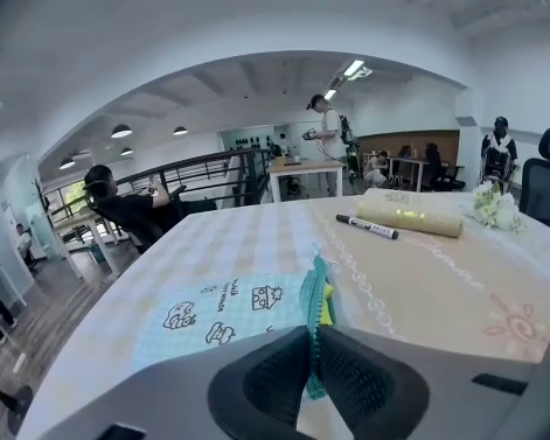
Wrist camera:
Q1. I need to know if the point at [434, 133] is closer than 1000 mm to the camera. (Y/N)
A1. N

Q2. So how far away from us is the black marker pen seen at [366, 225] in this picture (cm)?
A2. 32.4 cm

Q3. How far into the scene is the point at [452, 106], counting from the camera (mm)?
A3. 2003 mm

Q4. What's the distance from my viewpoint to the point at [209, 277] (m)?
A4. 0.258 m

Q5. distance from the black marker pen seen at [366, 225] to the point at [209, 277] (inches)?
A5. 11.8 in

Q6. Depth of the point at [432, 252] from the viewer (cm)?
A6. 21.5 cm

